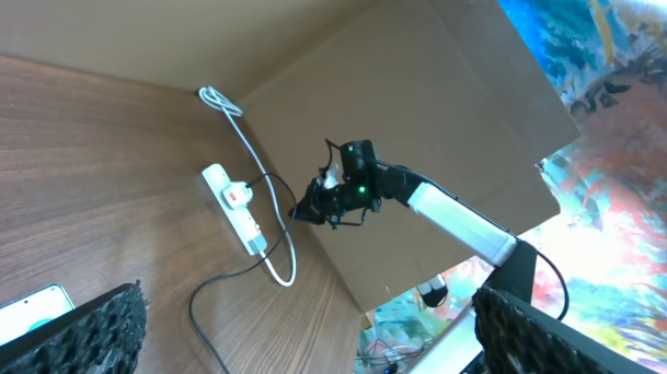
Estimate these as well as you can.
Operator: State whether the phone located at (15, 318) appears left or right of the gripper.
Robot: left
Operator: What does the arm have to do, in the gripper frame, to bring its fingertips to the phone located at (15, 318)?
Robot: 26.3 centimetres left, 17.3 centimetres down, 15.0 centimetres forward
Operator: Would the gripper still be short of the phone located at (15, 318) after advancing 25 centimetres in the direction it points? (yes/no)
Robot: no
